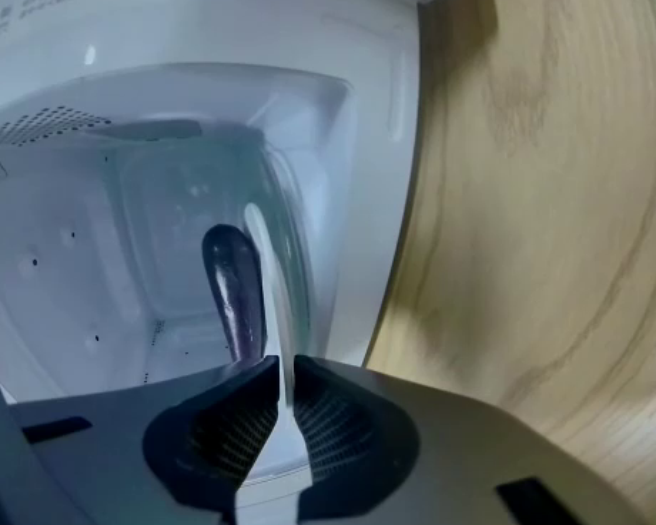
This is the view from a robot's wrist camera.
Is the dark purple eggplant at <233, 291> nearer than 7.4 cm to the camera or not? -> no
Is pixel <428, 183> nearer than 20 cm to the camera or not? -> yes
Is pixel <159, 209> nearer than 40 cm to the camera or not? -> yes
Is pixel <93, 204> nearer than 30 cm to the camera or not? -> yes
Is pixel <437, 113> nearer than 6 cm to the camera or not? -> no
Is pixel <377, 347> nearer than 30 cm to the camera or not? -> yes
